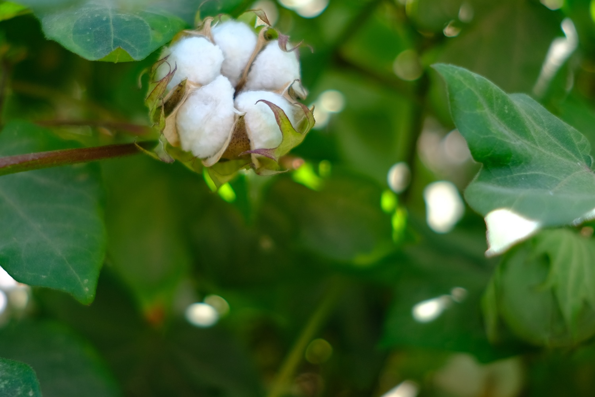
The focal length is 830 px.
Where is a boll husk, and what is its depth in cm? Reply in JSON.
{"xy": [229, 99], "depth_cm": 34.5}
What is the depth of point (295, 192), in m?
0.515
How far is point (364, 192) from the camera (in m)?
0.497
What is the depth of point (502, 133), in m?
0.347
